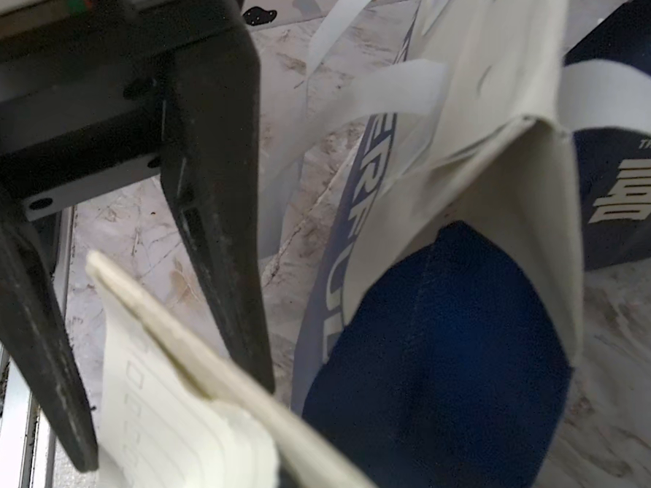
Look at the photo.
Input: I want to know how far the point at [184, 127] is from the camera.
[1] 1 centimeter [2] 12 centimeters [3] 5 centimeters [4] 2 centimeters
Output: 2
Input: Camera distance of the point at [59, 57]?
[1] 7 centimeters [2] 5 centimeters [3] 10 centimeters
Output: 3
Input: In this picture, how far from the camera is the point at [230, 171]?
[1] 43 centimeters [2] 23 centimeters [3] 81 centimeters [4] 12 centimeters
Output: 4
Input: Quick one: depth of the point at [36, 103]?
[1] 10 centimeters [2] 5 centimeters [3] 20 centimeters [4] 2 centimeters
Output: 1
Input: How far would I have to move to get from the point at [230, 171] to the point at [6, 393] in a straight line?
[1] 31 centimeters [2] 18 centimeters [3] 55 centimeters
Output: 1
Input: How far away from the viewer does the point at [644, 415] sit?
[1] 19 centimeters [2] 37 centimeters
Output: 2
Input: how much further is the point at [6, 393] than the point at [510, 472] from the cam
[1] 4 centimeters [2] 8 centimeters
Output: 2
Input: The point at [36, 103] from the point at [510, 472], distance?
[1] 22 centimeters [2] 11 centimeters
Output: 1
